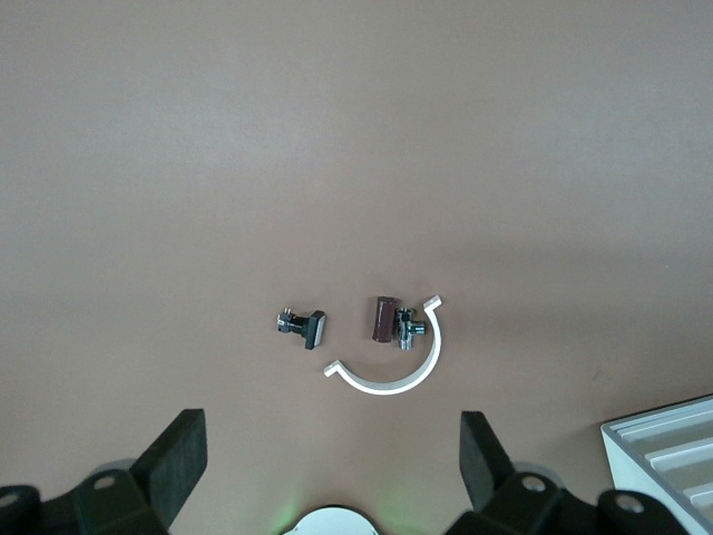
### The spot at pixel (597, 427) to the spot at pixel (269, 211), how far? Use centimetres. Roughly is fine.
I'd say 59 centimetres.

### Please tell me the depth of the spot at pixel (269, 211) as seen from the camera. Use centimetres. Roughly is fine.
I'd say 60 centimetres.

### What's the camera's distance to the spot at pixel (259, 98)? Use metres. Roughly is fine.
The spot at pixel (259, 98) sits about 0.57 metres away.

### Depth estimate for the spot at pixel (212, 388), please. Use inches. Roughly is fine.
Maybe 26 inches.

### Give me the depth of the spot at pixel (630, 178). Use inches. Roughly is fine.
Approximately 23 inches.

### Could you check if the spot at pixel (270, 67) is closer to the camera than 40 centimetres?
No

